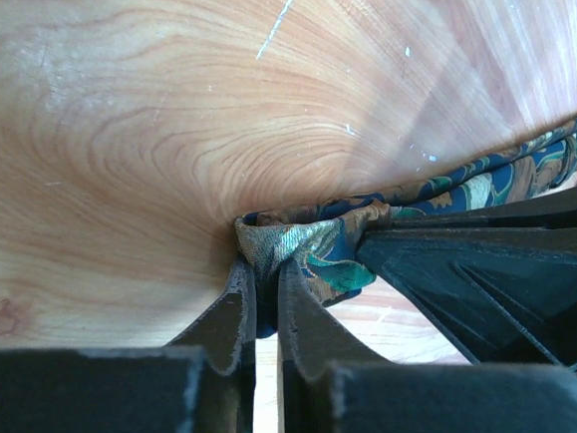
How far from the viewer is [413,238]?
0.160 metres

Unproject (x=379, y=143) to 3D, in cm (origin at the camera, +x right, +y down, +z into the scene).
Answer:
(3.8, -3.1, 18.4)

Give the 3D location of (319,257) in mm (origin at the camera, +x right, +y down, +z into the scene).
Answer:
(11, 15, 156)

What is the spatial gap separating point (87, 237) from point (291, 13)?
83 mm

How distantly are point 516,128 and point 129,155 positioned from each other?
0.279 m

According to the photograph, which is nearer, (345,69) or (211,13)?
(211,13)

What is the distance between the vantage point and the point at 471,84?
222 mm

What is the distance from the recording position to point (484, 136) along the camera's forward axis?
264 millimetres

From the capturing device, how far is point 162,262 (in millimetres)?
127

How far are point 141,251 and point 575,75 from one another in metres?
0.369

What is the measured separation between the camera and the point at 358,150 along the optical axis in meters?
0.175

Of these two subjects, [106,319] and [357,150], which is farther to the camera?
[357,150]

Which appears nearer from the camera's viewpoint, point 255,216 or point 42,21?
point 42,21

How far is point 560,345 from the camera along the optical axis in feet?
0.499

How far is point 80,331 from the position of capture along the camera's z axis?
0.382 feet

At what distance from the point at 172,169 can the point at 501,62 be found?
20.3 cm

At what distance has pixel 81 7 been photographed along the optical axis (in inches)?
3.34

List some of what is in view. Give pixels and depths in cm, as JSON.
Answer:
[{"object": "bunched fabric", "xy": [309, 240], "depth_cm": 14.4}]
